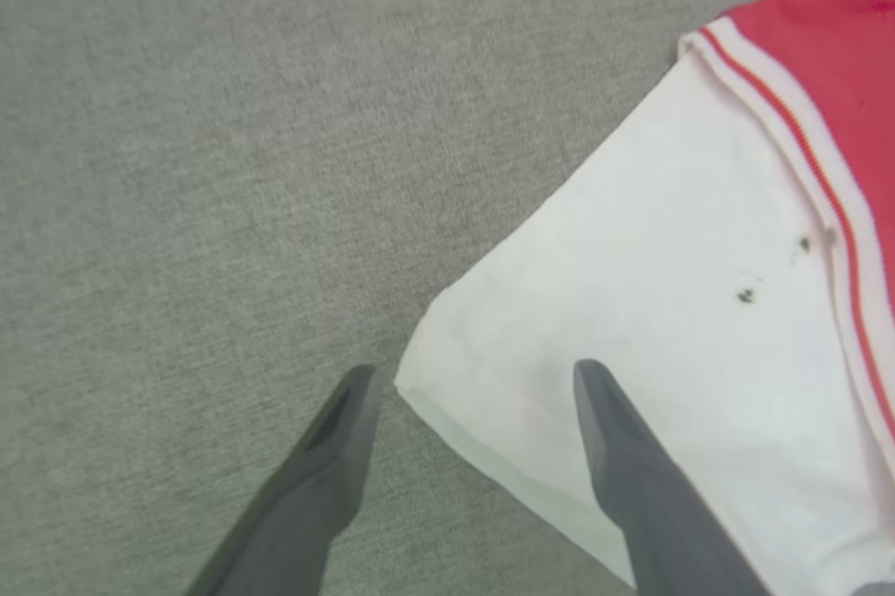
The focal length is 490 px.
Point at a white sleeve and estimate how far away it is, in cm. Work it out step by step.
Location: (657, 278)
Endpoints: (535, 212), (893, 576)
Size in the image = √((893 - 535)² + (576 - 212)²) = 511 px
Real size ≈ 13.8 cm
Depth = focal length · real size / size in the image = 490 · 13.8 / 511 = 13.2 cm
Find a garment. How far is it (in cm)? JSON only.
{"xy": [835, 258], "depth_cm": 13.6}
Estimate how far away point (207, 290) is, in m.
0.129
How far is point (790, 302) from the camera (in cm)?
13.8
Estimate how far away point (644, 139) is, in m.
0.138
